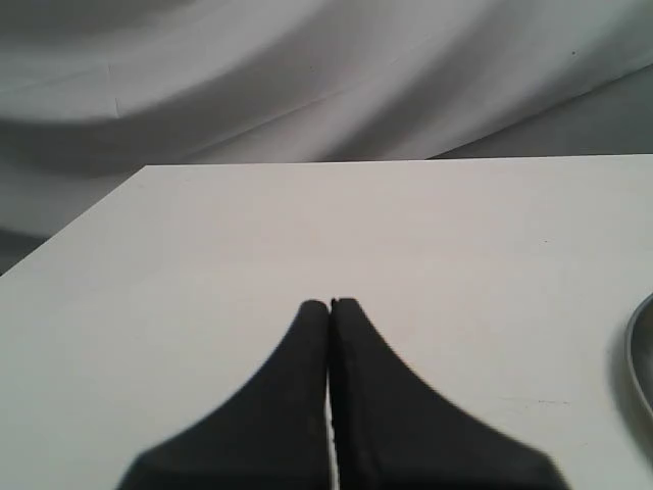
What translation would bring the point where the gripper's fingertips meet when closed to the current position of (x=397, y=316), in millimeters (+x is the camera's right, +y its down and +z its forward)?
(58, 46, 294)

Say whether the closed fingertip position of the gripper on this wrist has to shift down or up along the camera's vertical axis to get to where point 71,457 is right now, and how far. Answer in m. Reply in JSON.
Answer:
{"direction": "down", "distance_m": 0.122}

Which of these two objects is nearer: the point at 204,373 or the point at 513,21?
the point at 204,373

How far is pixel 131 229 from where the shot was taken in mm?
611

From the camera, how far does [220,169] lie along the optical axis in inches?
29.34

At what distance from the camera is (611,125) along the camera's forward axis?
89.9 centimetres

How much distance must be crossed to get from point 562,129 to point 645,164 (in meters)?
0.348

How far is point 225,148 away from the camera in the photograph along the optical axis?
3.408 ft

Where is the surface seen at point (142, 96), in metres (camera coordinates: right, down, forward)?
(-0.357, -0.246, 0.988)

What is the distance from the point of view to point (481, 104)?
924 mm

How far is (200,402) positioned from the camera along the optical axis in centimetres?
35.9

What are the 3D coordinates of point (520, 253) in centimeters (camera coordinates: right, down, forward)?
(18.3, 2.9, 47.1)

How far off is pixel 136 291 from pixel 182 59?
58.9 centimetres

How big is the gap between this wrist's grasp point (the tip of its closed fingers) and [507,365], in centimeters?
27.6

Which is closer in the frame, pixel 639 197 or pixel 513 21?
pixel 639 197

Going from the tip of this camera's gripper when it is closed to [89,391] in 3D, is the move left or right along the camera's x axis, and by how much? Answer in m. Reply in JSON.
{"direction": "left", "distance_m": 0.179}

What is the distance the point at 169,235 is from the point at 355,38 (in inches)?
19.83

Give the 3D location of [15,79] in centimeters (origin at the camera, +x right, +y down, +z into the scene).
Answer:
(-59.7, -27.6, 98.0)

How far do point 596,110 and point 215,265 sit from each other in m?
0.739

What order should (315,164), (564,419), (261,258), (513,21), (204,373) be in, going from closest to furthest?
(564,419) < (204,373) < (261,258) < (315,164) < (513,21)

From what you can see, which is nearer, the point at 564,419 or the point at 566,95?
the point at 564,419

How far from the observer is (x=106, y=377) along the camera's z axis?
15.47 inches

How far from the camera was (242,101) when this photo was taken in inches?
38.26

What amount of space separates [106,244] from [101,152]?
564 millimetres

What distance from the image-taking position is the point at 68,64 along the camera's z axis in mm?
973

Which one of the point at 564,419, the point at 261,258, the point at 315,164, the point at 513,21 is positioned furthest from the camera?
the point at 513,21

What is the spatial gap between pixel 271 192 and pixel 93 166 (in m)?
0.619
